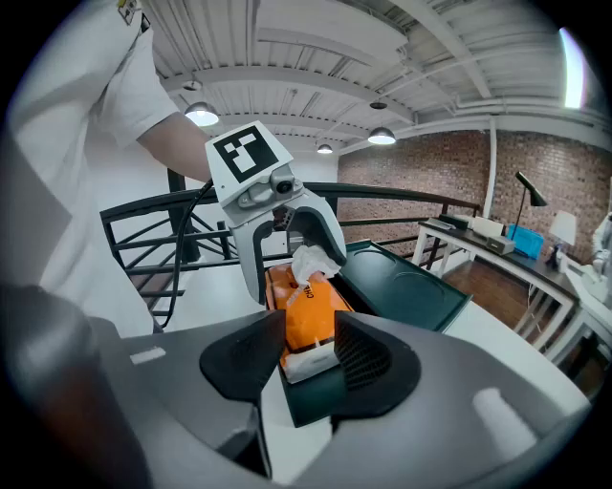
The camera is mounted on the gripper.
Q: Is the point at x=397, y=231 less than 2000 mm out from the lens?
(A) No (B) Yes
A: A
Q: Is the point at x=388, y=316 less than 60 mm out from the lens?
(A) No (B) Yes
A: A
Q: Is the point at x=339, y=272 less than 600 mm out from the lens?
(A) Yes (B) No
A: A
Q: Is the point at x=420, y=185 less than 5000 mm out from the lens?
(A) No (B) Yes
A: B
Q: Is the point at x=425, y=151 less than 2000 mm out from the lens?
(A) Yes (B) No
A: B
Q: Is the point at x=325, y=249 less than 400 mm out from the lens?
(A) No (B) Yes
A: B
